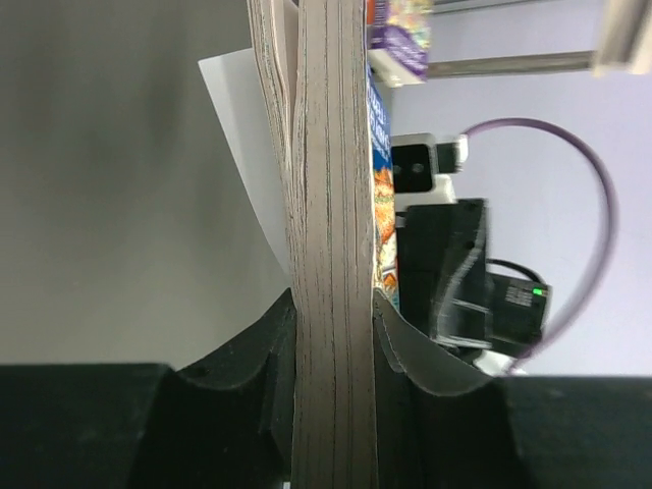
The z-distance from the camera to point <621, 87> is 0.69 m.
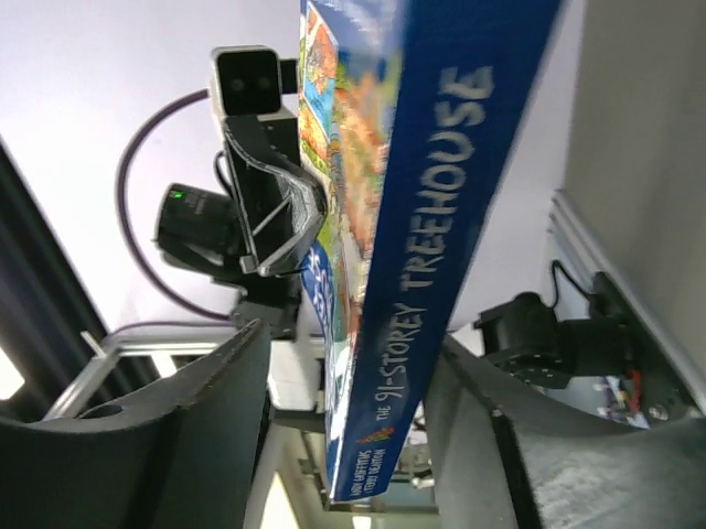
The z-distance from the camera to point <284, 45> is 0.61 m.
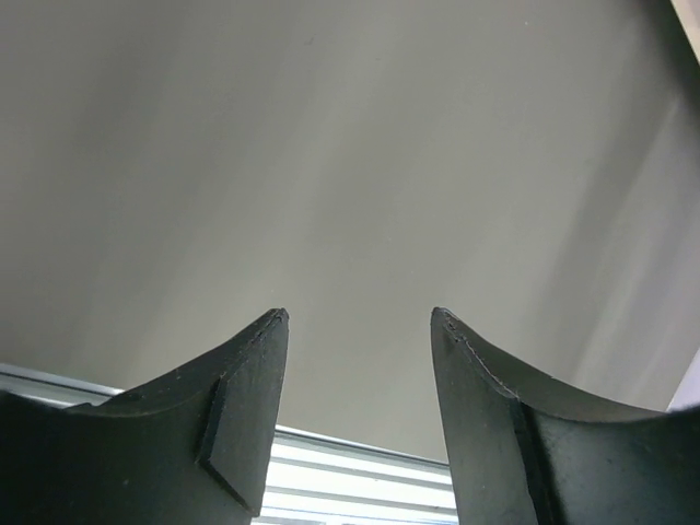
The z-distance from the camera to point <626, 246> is 0.54 m.
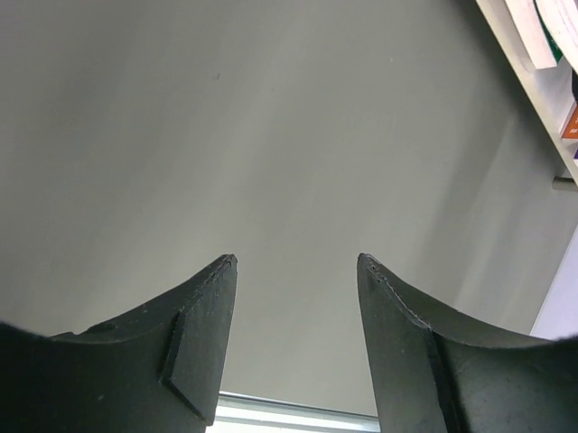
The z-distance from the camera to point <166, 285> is 0.34 m.
